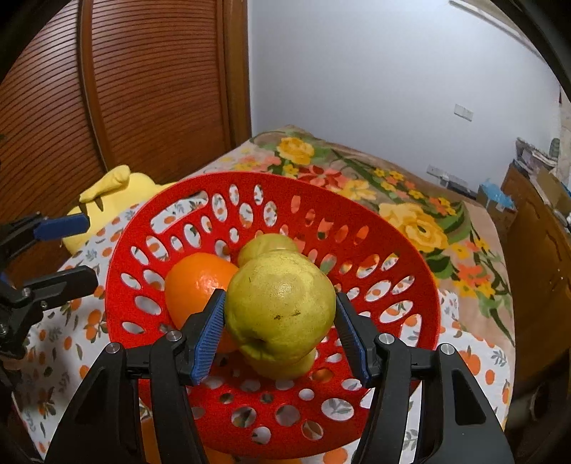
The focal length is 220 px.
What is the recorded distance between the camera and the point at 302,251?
0.238 m

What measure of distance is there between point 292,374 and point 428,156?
6.632 feet

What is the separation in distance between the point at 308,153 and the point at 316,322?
1.105m

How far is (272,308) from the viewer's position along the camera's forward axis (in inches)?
3.63

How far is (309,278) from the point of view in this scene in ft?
0.341

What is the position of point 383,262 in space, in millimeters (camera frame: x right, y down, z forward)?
(91, 22, 177)

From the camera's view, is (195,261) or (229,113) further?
(229,113)

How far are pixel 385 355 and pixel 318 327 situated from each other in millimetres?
36

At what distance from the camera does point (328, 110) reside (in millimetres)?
1696

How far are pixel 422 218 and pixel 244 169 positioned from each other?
0.784 meters

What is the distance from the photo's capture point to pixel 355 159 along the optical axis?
3.512ft

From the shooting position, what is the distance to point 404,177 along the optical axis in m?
0.991

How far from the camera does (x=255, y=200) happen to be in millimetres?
244

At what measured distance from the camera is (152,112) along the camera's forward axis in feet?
2.261

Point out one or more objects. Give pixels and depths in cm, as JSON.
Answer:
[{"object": "red perforated basket", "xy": [150, 228], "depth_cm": 18.3}, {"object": "yellow plush toy", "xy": [114, 193], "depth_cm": 54.7}]

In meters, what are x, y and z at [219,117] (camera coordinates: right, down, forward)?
(-0.328, -0.644, 1.039)

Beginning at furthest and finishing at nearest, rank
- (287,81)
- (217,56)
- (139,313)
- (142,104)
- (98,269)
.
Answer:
(287,81), (217,56), (142,104), (98,269), (139,313)

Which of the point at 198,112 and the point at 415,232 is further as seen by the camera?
the point at 198,112
